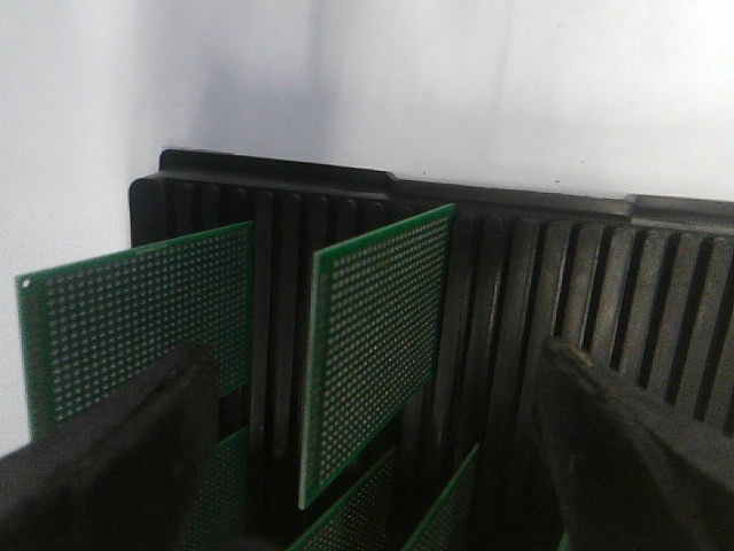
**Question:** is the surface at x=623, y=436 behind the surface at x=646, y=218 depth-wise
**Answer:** no

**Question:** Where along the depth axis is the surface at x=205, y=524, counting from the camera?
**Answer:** around 19.5cm

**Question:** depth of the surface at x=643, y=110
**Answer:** around 19.6cm

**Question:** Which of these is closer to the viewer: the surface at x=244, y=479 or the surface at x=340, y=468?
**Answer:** the surface at x=340, y=468

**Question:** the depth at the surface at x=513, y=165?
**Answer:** around 20.6cm

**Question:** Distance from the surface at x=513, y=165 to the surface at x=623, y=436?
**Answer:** around 13.9cm

